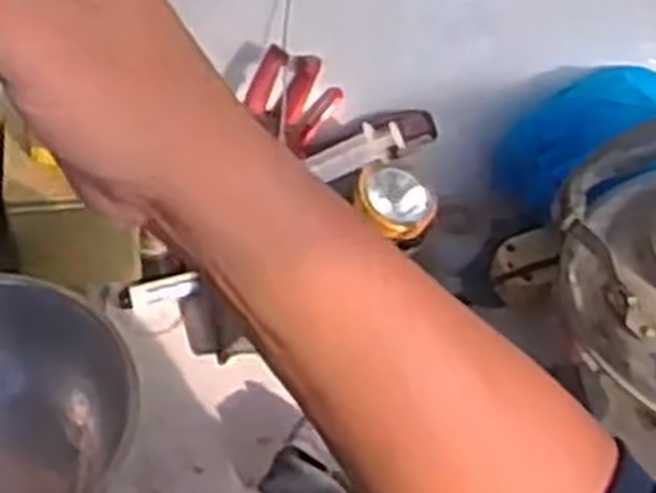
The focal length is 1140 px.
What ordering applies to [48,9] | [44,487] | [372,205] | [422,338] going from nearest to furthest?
[48,9] → [422,338] → [44,487] → [372,205]

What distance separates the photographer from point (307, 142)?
840mm

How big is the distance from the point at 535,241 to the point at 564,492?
444 millimetres

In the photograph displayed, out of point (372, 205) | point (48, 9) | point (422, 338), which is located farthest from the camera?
point (372, 205)

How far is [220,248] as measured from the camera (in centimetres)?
34.8

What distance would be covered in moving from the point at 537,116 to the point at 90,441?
0.390 metres

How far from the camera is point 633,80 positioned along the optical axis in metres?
0.821

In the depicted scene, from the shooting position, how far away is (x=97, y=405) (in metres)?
0.737

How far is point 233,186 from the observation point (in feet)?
1.098

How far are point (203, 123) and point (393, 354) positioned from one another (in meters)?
0.103

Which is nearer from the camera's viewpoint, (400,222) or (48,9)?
(48,9)

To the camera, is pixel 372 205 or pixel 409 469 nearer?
pixel 409 469

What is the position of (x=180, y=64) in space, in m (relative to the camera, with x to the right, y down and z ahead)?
(-0.042, -0.051, 0.317)

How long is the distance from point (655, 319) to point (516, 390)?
0.295 m

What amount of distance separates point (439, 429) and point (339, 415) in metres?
0.034

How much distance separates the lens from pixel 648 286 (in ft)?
2.165

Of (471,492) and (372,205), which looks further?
(372,205)

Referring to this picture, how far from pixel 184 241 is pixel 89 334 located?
1.282 feet

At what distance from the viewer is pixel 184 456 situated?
0.743 m

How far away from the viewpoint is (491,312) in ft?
2.855

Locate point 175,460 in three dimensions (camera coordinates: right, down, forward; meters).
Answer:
(-0.098, 0.137, 0.741)

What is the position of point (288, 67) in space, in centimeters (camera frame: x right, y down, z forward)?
(-2.9, -13.0, 82.3)

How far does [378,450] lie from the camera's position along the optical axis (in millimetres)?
392
